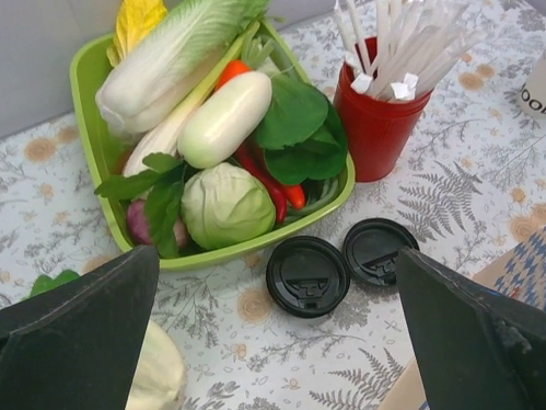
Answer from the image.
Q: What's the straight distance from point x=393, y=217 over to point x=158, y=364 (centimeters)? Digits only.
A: 33.3
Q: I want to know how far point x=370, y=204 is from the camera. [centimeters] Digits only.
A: 55.9
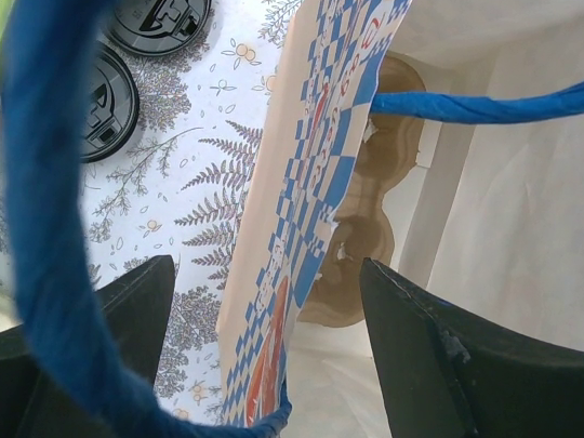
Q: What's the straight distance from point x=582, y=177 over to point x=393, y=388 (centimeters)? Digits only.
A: 16.7
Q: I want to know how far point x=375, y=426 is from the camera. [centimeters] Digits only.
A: 24.1
